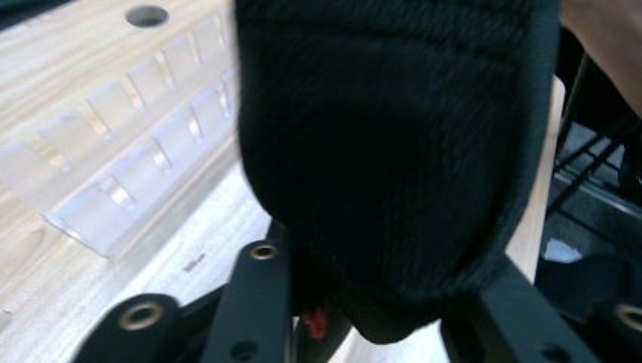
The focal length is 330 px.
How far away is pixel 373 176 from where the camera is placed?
0.199 ft

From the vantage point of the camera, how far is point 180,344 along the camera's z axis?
0.062 metres

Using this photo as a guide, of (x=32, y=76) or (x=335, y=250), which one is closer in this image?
(x=335, y=250)

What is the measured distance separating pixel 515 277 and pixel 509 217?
0.016m

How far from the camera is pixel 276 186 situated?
2.62 inches

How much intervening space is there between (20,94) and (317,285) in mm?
404

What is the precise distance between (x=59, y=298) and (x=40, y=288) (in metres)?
0.014

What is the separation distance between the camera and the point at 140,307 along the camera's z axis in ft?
0.202

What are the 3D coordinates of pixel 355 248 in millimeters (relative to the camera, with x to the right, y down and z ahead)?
(7, 14, 70)

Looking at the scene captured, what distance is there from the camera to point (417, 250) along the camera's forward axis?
0.065 m

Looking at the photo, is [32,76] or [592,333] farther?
[32,76]

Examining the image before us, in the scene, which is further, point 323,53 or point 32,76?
point 32,76

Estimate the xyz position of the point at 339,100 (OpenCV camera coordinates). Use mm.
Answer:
(3, -14, 55)

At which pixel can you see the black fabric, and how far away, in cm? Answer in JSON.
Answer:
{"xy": [394, 152], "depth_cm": 5.7}

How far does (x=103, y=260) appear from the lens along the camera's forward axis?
0.259 metres

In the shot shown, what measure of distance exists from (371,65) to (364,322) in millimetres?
62

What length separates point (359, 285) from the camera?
0.072 metres

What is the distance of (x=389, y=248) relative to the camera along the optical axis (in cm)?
6.6
